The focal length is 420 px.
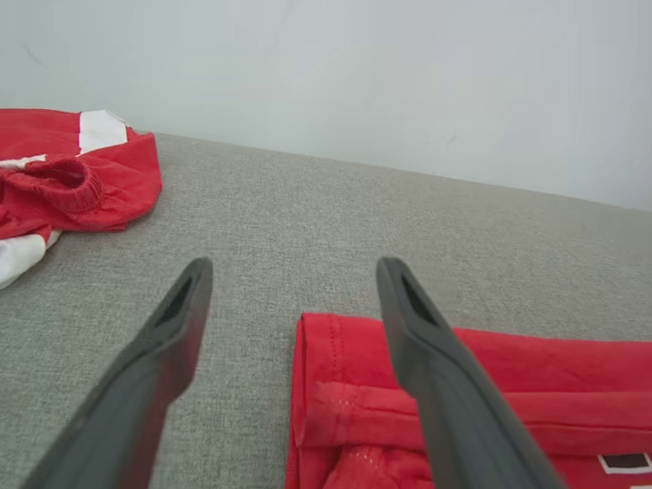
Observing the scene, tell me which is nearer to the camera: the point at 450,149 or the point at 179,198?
the point at 179,198

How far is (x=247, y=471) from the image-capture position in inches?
6.06

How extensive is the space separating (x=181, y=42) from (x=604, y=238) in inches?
19.39

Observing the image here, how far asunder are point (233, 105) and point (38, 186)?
1.193 feet

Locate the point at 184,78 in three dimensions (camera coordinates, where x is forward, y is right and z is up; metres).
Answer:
(0.498, -0.177, 0.208)

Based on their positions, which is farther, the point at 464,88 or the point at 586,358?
the point at 464,88

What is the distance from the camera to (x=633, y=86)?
0.592 m

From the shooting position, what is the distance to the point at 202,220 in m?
0.263

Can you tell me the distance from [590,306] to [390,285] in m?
0.251

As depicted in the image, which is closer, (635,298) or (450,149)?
(635,298)

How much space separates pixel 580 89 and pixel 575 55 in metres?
0.048

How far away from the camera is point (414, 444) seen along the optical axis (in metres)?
0.157

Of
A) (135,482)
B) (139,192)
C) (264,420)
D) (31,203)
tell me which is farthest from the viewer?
(139,192)

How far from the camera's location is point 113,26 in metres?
0.455

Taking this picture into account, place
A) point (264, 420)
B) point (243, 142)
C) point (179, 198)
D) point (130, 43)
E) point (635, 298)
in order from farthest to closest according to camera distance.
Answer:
point (243, 142) > point (130, 43) > point (635, 298) > point (179, 198) > point (264, 420)

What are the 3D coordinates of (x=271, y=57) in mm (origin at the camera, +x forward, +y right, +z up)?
(501, -68, 231)

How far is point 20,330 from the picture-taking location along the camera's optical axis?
17.1cm

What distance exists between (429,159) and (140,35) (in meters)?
0.415

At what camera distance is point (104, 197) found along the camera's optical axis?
0.726 ft

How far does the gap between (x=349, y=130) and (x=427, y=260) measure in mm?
333

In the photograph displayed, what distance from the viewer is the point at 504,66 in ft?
1.808

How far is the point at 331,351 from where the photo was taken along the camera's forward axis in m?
0.183

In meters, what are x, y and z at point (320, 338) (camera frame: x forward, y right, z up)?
(0.186, -0.003, -0.041)
